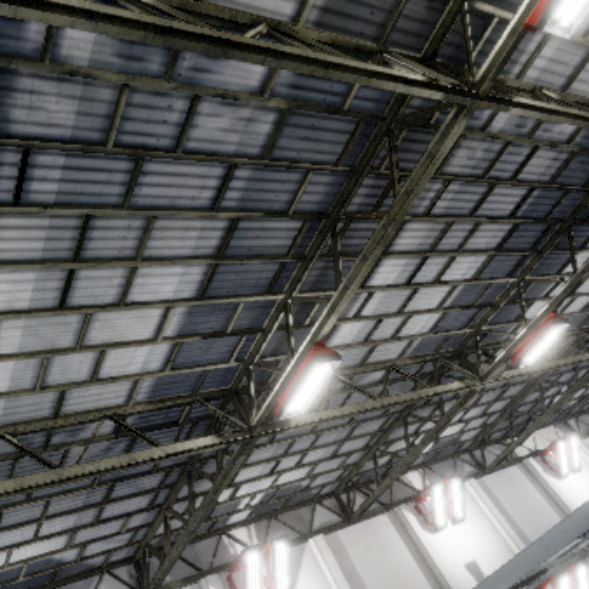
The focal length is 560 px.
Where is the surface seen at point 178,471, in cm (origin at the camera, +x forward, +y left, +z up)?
(1413, 291, -417)

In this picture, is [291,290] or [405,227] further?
[405,227]

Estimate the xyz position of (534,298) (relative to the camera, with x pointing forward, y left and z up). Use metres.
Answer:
(17.31, -6.59, 0.08)

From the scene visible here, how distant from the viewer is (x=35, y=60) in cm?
509

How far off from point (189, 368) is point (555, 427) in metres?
24.6

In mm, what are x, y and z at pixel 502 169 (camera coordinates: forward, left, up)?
(11396, -3969, 2521)

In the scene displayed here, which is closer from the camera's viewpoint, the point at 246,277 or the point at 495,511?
the point at 246,277

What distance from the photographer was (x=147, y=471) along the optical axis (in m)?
13.3

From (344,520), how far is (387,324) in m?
9.74

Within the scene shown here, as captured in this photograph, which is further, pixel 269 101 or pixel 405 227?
pixel 405 227

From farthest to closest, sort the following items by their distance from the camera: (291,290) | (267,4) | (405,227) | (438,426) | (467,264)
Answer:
(438,426) → (467,264) → (405,227) → (291,290) → (267,4)

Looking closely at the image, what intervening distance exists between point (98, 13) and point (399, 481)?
2203cm

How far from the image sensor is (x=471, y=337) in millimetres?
16694

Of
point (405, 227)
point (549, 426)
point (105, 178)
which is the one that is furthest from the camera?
point (549, 426)

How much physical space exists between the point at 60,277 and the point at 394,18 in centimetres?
575

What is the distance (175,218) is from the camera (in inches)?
308

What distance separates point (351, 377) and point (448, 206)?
5.45 meters

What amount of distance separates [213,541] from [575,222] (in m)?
13.5

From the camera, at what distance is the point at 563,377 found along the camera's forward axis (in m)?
25.7

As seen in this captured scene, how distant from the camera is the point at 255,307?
417 inches

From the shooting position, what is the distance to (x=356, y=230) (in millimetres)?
10402

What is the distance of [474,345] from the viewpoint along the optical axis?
1778 cm

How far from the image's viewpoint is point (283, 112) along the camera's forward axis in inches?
290
